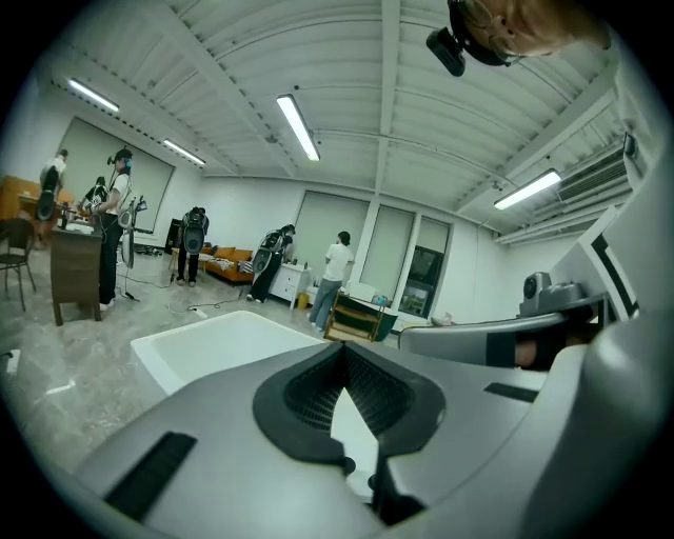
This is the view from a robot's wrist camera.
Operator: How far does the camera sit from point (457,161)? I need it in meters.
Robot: 1.65
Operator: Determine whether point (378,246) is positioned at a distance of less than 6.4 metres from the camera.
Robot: yes
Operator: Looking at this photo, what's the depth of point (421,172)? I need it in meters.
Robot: 2.19
